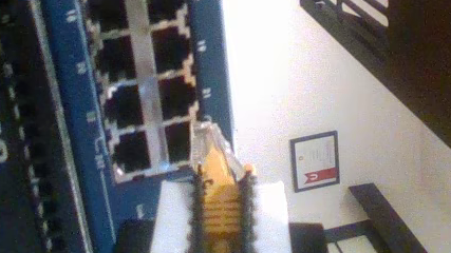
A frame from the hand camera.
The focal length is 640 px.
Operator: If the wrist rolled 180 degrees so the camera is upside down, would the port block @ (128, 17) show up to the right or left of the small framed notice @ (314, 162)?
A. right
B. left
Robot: A
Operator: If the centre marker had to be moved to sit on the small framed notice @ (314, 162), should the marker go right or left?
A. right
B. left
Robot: A
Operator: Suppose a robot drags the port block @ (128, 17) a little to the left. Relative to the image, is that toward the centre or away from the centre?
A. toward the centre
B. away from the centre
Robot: B
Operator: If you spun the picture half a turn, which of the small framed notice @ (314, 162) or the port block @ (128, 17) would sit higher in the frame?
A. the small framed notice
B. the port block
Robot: A
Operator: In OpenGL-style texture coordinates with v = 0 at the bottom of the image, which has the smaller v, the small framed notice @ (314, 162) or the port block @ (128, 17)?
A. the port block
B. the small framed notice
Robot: B
